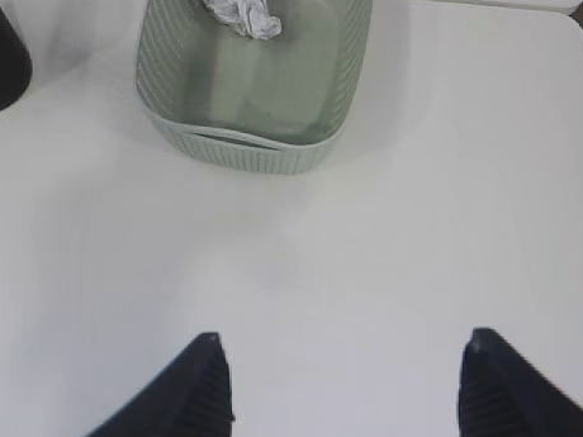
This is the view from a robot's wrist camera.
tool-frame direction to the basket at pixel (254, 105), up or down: Down.
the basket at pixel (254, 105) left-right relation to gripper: Left.
